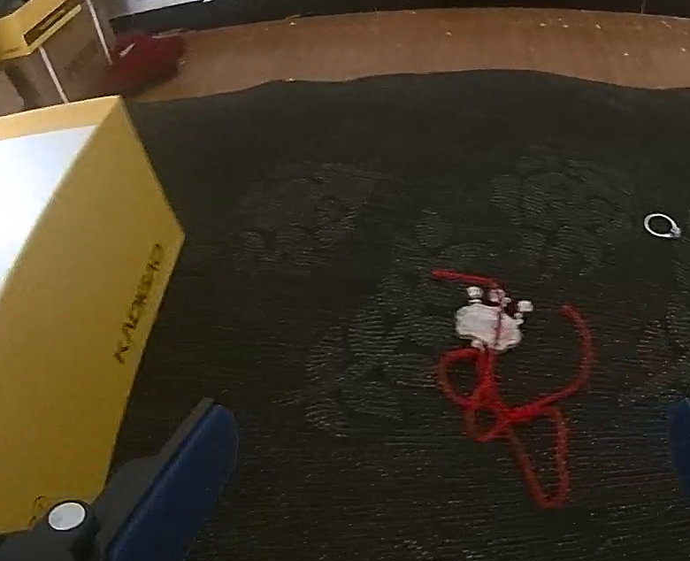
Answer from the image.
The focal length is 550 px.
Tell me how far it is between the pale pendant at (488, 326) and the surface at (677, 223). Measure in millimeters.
139
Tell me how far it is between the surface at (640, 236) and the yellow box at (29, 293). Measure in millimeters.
308
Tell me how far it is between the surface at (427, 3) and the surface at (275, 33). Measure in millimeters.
443
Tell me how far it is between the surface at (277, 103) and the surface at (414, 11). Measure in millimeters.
1196
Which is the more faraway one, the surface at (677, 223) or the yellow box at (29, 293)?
surface at (677, 223)
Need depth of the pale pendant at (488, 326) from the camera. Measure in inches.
10.0
